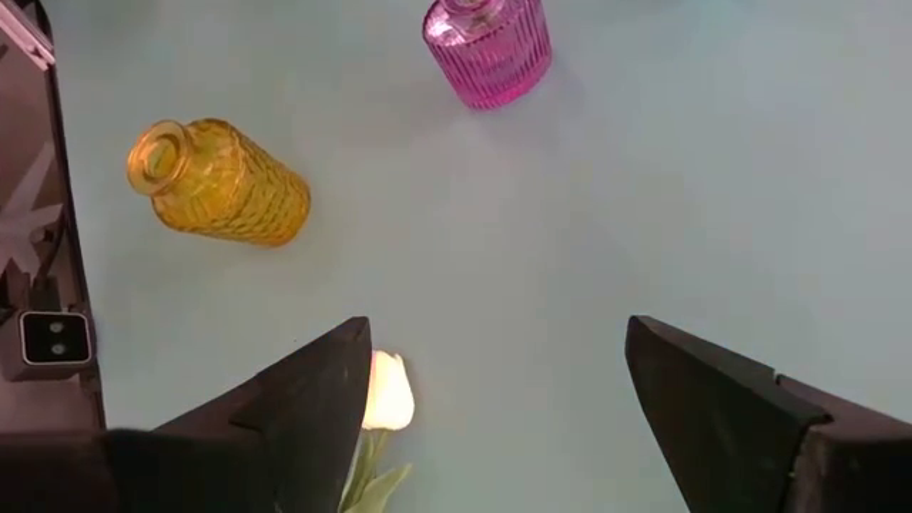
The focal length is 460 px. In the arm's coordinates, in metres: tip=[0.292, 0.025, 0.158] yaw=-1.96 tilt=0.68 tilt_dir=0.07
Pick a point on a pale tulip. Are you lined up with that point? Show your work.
Pale tulip: at (385, 392)
Where the gripper would land, going straight down: (582, 354)
Gap right in the image ~ -0.112 m
Gap up in the image ~ -0.021 m
Image right, in the arm's axes = (cos(yaw), sin(yaw)) = (cos(-1.96), sin(-1.96)) = (-0.379, -0.925)
Image up, in the arm's axes = (-sin(yaw), cos(yaw)) = (0.925, -0.379)
Move = gap right * image right + gap up * image up = -0.112 * (-0.379, -0.925) + (-0.021) * (0.925, -0.379) = (0.023, 0.112) m
New position = tip + move = (0.292, 0.025) + (0.023, 0.112) = (0.315, 0.137) m
Distance to move = sqrt(0.023**2 + 0.112**2) = 0.114 m
Lined up (within 0.02 m)? 0.114 >= 0.02, so no
